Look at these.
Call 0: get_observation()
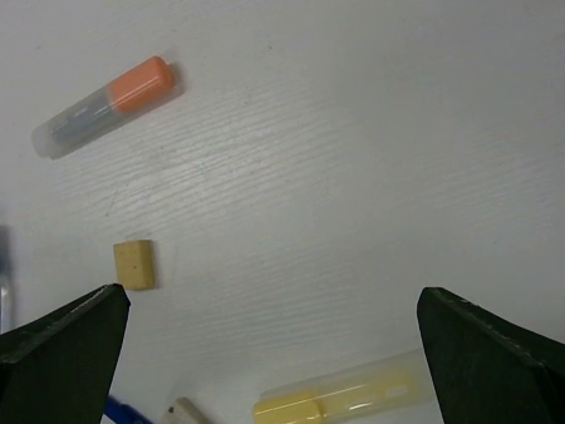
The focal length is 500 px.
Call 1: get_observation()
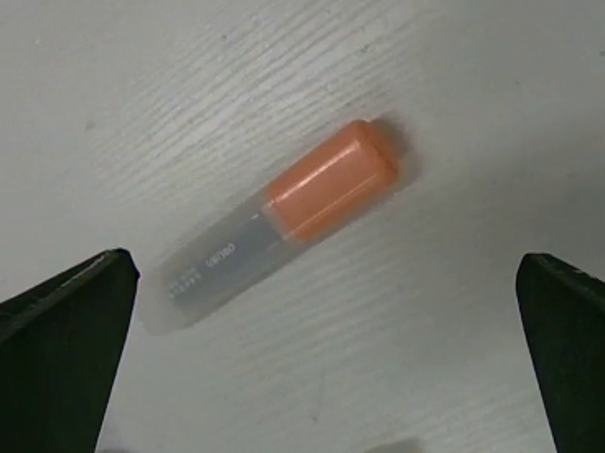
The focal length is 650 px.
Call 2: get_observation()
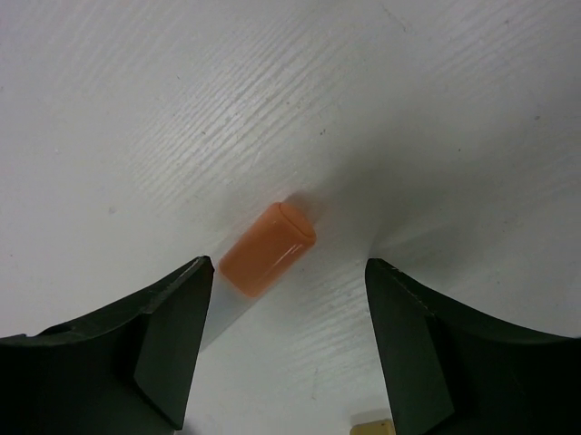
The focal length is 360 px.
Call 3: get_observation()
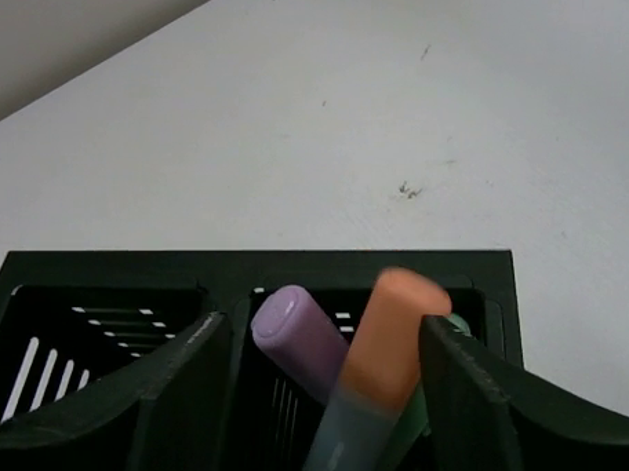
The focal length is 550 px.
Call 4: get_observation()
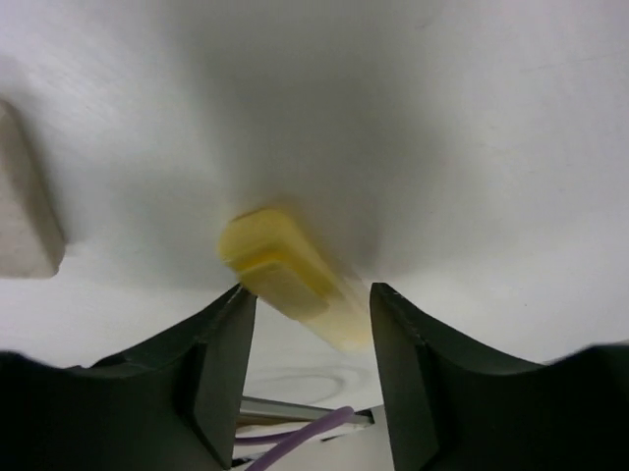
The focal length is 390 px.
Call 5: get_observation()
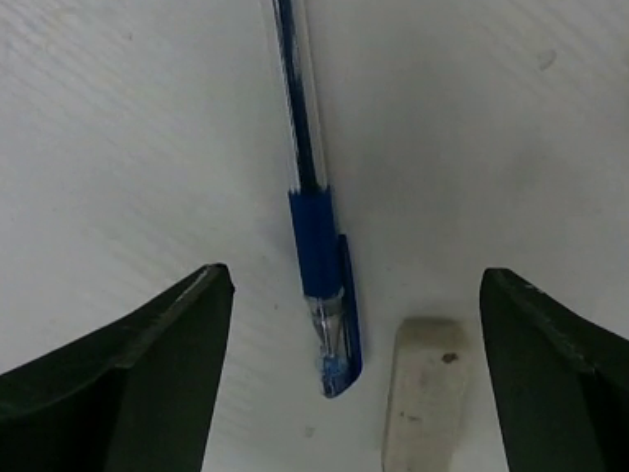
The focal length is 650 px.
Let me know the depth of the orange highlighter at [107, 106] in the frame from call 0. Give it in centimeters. About 33.4 cm from the camera.
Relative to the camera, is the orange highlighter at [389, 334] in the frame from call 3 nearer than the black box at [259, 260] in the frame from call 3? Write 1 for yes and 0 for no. 1
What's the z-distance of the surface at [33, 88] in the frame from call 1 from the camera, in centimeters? Maybe 26.0 cm.
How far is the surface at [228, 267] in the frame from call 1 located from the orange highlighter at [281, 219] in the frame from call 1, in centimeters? Roughly 3.1 cm.
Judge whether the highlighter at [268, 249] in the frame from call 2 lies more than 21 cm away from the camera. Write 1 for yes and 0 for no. 0
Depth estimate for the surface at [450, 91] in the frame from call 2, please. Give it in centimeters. Approximately 12.2 cm.
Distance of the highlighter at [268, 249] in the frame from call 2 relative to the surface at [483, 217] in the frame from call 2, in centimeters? Around 8.3 cm.
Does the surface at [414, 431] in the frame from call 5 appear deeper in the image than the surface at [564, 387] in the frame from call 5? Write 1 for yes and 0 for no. 1
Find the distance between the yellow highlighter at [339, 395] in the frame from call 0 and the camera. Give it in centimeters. About 28.4 cm.
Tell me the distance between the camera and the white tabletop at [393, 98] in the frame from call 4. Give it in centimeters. 8.5 cm or so.
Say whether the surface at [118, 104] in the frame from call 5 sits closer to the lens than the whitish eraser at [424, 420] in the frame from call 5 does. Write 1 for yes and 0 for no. 1
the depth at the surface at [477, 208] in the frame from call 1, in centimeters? The depth is 20.8 cm.
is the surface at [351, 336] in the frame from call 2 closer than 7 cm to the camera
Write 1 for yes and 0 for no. 0
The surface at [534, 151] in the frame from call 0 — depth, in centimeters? The camera is 27.2 cm from the surface at [534, 151] in the frame from call 0.
